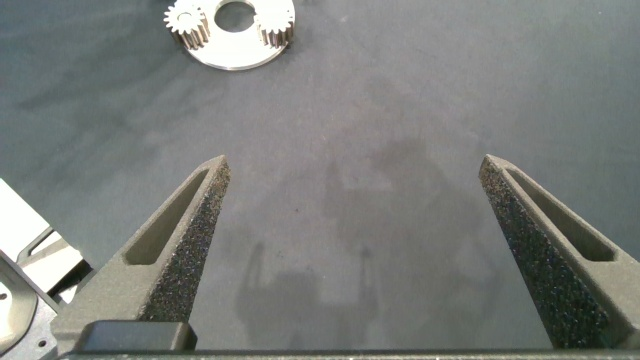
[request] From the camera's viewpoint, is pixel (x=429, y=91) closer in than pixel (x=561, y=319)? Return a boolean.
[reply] False
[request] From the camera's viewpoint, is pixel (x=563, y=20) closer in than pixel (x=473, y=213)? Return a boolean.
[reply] False
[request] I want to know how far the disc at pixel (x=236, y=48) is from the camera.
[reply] 36.7 centimetres.
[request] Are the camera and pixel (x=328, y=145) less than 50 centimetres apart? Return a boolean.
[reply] True
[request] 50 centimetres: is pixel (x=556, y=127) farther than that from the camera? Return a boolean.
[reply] False
